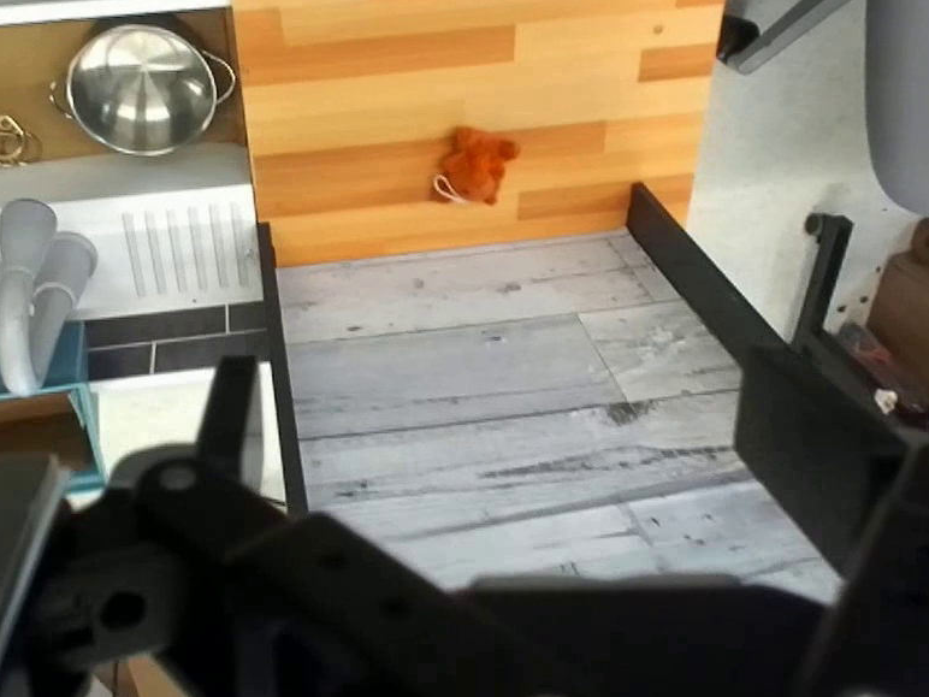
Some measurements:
Going by the image alone, is the silver pot at (137, 93) on the right or the left of the orange plush toy at (469, 177)?
Answer:
left
Is the silver pot at (137, 93) small enough across to fit between gripper fingers set to 7.4 centimeters? Reply YES or NO.
Answer:
NO
